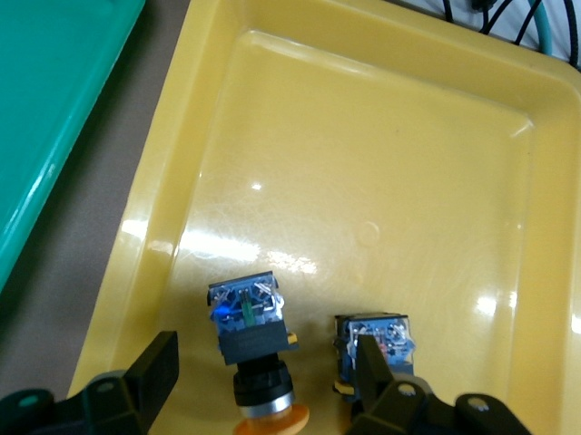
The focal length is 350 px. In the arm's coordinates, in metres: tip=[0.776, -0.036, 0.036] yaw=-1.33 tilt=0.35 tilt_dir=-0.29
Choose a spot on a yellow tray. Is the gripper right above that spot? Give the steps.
Yellow tray: pixel (378, 153)
Going straight down, the gripper lands at: (268, 344)
Gap right in the image ~ 0.074 m
Gap up in the image ~ 0.111 m
Image right, in the arm's axes = (cos(yaw), sin(yaw)) = (cos(-1.33), sin(-1.33)) = (0.238, -0.971)
Image up, in the arm's axes = (-sin(yaw), cos(yaw)) = (0.971, 0.238)
Move = gap right * image right + gap up * image up = 0.074 * (0.238, -0.971) + 0.111 * (0.971, 0.238) = (0.125, -0.045) m
Goal = tip + move = (0.776, -0.036) + (0.125, -0.045) = (0.901, -0.081) m
Distance to move = sqrt(0.125**2 + (-0.045)**2) = 0.133 m
Lined up (within 0.02 m)? 0.133 >= 0.02, so no
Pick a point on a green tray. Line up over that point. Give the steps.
Green tray: pixel (61, 45)
Going straight down, the gripper lands at: (268, 344)
Gap right in the image ~ -0.118 m
Gap up in the image ~ 0.166 m
Image right, in the arm's axes = (cos(yaw), sin(yaw)) = (cos(-1.33), sin(-1.33)) = (0.238, -0.971)
Image up, in the arm's axes = (-sin(yaw), cos(yaw)) = (0.971, 0.238)
Move = gap right * image right + gap up * image up = -0.118 * (0.238, -0.971) + 0.166 * (0.971, 0.238) = (0.133, 0.154) m
Goal = tip + move = (0.776, -0.036) + (0.133, 0.154) = (0.909, 0.118) m
Distance to move = sqrt(0.133**2 + 0.154**2) = 0.203 m
Lined up already (within 0.02 m)? 0.203 >= 0.02, so no
